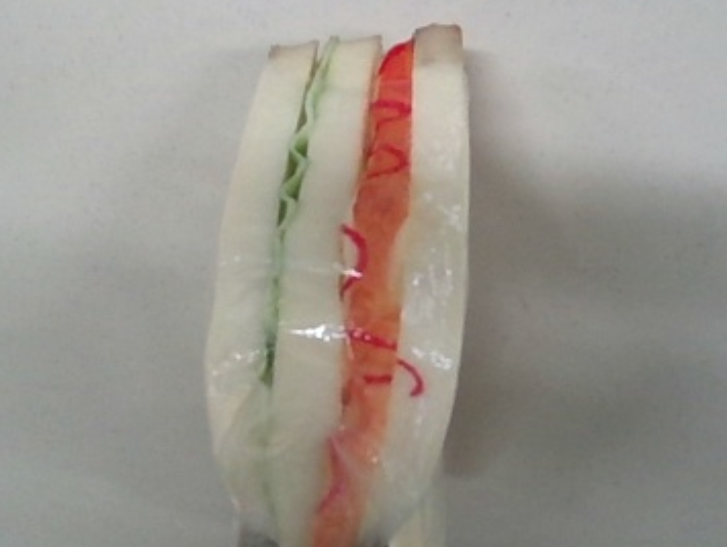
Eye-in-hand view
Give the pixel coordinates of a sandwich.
(349, 326)
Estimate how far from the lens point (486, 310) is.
From where the picture was taken, point (486, 310) is about 0.222 m away.
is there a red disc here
no
